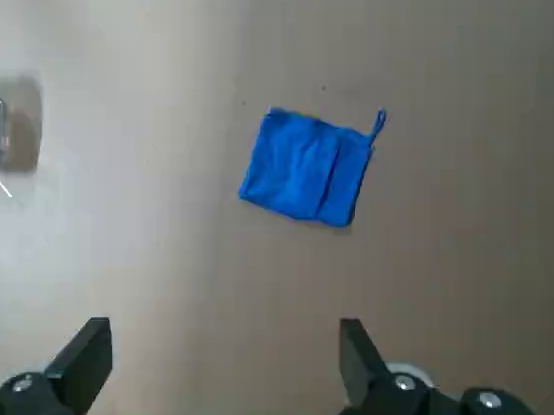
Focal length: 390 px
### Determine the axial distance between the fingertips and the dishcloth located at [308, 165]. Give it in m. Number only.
0.435

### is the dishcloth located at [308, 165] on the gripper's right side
yep

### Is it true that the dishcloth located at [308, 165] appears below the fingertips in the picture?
nope

